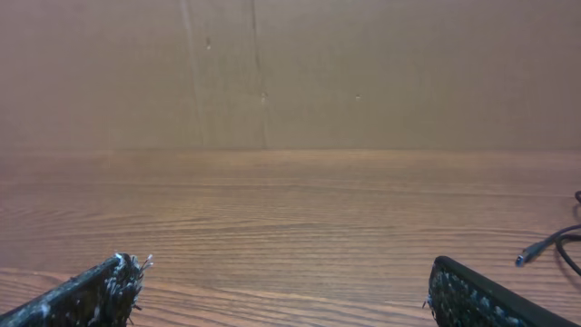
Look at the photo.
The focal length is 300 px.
which is deeper the spot at pixel (490, 240) or the spot at pixel (15, 152)
The spot at pixel (15, 152).

What is the Euclidean distance between the spot at pixel (89, 311) and the spot at pixel (15, 152)? In mm, please.
Close to 954 millimeters.

Taking the spot at pixel (89, 311) as the closer one, how much farther is the spot at pixel (490, 222)? In mm, please.
Around 311 millimeters, I think.

